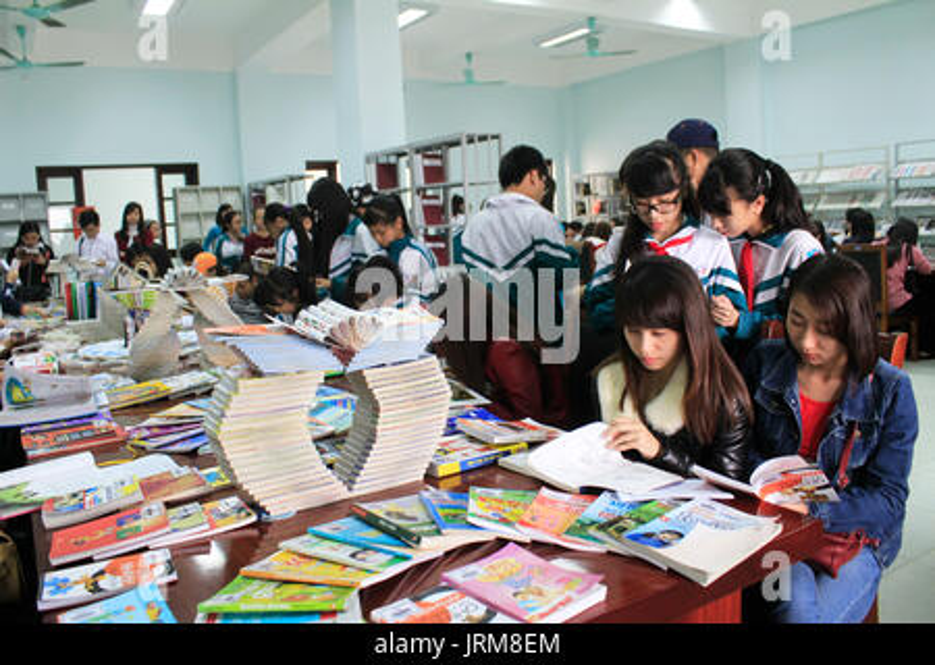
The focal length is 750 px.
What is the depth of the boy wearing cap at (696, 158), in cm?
251.8
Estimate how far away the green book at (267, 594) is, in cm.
105.8
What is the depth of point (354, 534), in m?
1.238
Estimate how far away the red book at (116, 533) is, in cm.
131.2
